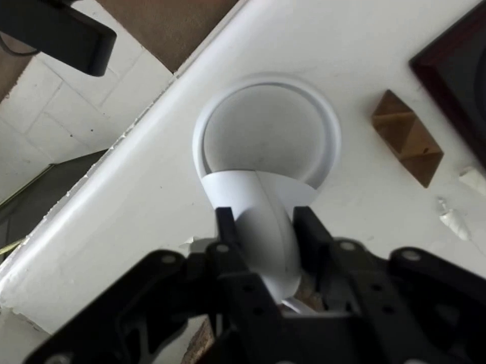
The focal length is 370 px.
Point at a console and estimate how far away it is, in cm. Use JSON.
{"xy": [261, 189], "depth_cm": 18.7}
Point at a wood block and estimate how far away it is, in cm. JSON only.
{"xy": [411, 136], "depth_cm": 23.0}
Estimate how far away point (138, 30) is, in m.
1.402
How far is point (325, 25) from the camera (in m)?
0.223
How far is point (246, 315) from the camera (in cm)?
8.8
